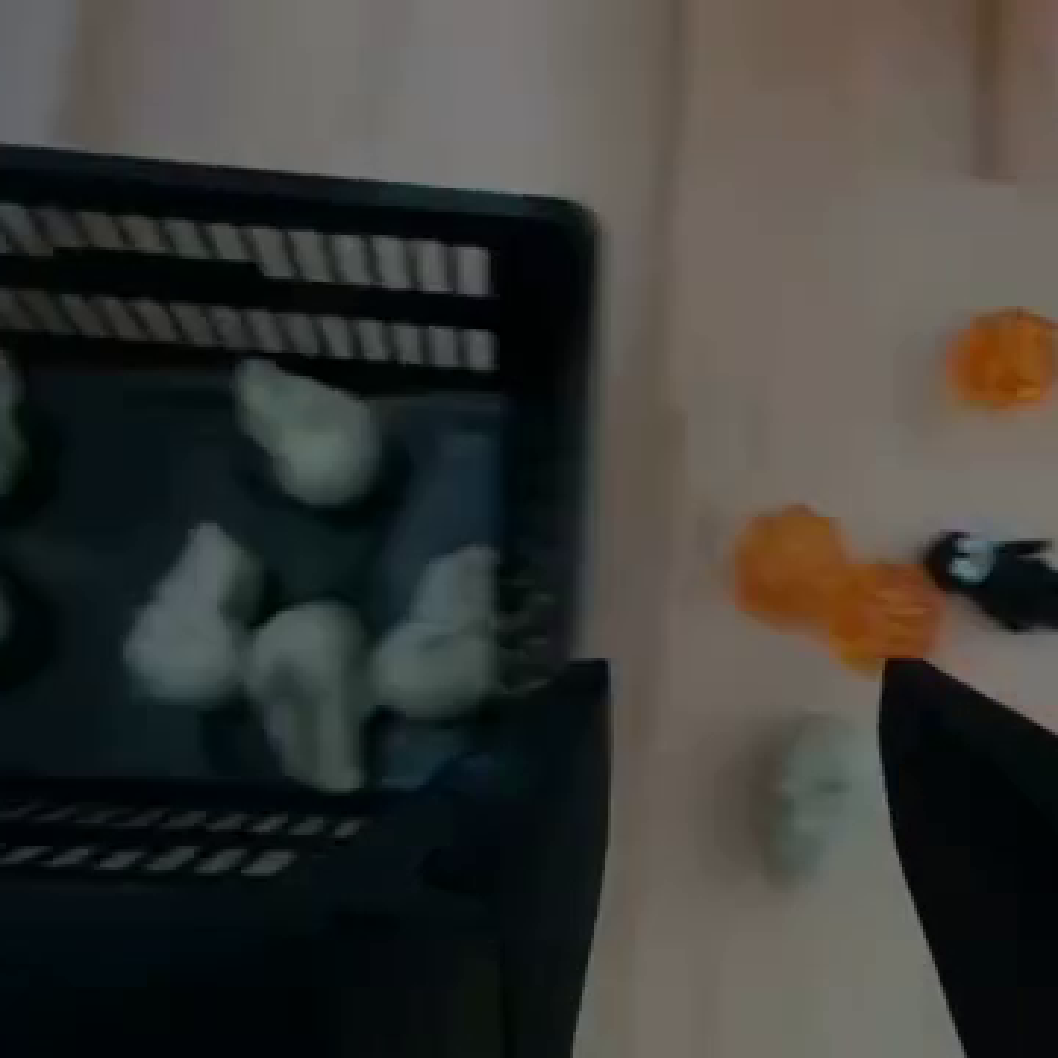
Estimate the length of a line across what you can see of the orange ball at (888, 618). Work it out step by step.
Real size ≈ 2.2 cm
Edge pixels: (830, 618), (938, 618)
Apparent size = 938 - 830 = 108 px
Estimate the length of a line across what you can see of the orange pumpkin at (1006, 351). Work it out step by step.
Real size ≈ 2.1 cm
Edge pixels: (1006, 312), (1006, 407)
Apparent size = 407 - 312 = 95 px
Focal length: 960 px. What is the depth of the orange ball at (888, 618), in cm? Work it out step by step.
Distance = focal length · real size / apparent size = 960 · 2.2 / 108 = 19.6 cm
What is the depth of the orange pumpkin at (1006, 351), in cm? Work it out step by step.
Distance = focal length · real size / apparent size = 960 · 2.1 / 95 = 21.2 cm
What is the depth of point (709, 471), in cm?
20.5
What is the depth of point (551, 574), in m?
0.146
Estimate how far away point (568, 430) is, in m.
0.149
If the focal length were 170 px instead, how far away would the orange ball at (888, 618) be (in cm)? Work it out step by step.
Distance = focal length · real size / apparent size = 170 · 2.2 / 108 = 3.5 cm
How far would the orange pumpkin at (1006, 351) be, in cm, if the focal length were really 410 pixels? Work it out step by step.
Distance = focal length · real size / apparent size = 410 · 2.1 / 95 = 9.1 cm
